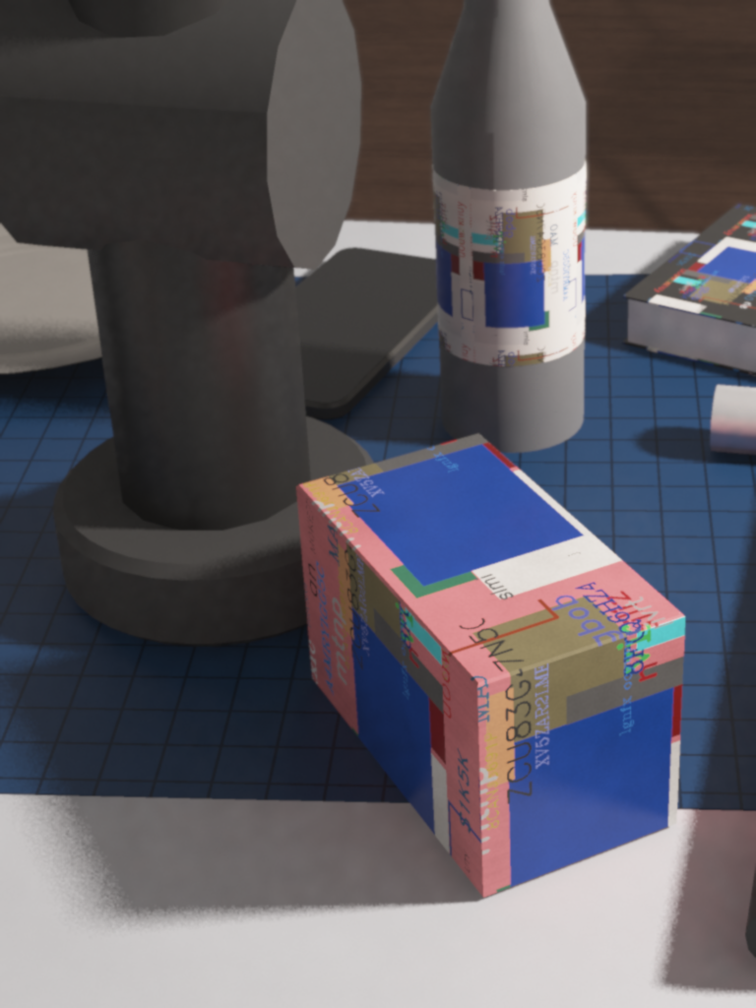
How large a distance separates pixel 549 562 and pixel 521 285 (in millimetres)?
202

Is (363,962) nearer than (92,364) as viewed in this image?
Yes

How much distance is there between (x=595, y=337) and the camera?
863 millimetres

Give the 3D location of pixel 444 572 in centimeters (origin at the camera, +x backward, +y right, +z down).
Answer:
(-56.2, 2.0, 2.0)

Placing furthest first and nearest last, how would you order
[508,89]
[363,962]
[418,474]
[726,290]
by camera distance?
[726,290] → [508,89] → [418,474] → [363,962]

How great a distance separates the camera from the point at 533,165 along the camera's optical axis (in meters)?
0.713

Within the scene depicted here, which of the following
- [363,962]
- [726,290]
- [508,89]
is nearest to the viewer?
[363,962]

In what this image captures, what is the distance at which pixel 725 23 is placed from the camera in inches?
150.93

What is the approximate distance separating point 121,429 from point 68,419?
160mm

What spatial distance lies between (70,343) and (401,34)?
3.132m

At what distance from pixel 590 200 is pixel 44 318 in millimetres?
2278

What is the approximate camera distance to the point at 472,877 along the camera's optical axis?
0.559 m

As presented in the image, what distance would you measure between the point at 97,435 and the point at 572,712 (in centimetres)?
33.5

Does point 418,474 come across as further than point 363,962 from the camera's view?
Yes

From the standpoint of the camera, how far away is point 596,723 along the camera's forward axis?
54.2 centimetres

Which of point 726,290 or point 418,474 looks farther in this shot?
point 726,290

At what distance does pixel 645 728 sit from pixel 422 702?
0.215 feet

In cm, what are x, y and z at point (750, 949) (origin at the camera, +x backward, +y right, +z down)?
(-52.2, 10.3, 12.3)

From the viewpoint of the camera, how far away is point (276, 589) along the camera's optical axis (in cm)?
66.0

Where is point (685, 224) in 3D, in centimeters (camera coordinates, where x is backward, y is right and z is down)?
(-298.0, 48.5, -44.0)

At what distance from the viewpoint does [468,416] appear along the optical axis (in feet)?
2.548

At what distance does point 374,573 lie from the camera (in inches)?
22.25

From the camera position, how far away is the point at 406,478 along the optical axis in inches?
24.01
